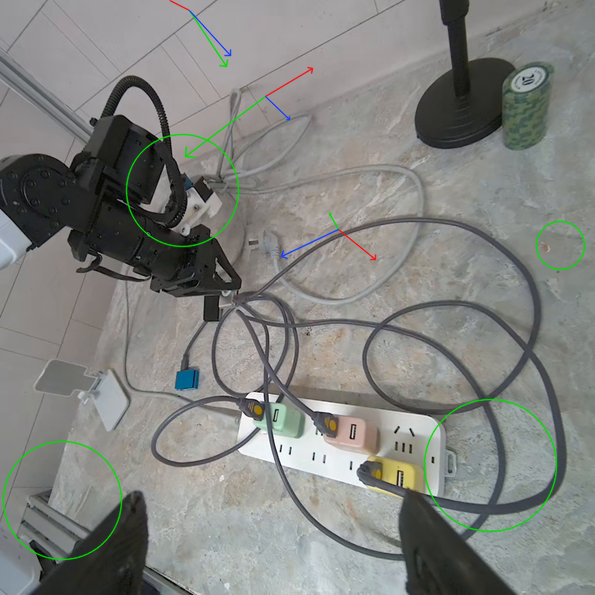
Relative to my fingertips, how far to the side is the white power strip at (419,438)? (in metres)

right: 0.141

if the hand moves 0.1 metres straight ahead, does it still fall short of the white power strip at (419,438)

Yes.

